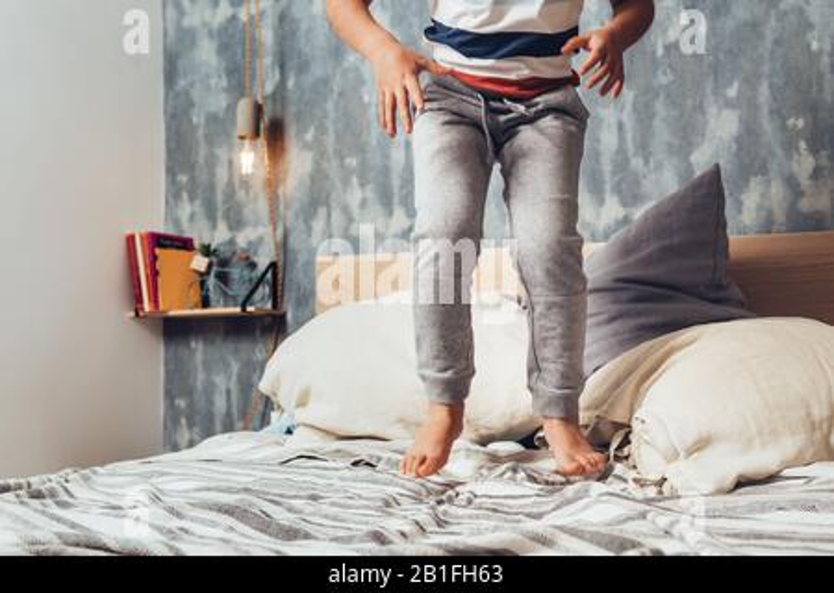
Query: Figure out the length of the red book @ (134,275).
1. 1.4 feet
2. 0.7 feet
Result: 2. 0.7 feet
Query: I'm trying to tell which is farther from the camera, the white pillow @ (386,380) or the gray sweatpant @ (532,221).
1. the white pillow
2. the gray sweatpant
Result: 1. the white pillow
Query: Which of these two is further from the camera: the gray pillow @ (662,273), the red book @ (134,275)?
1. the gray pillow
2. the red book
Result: 2. the red book
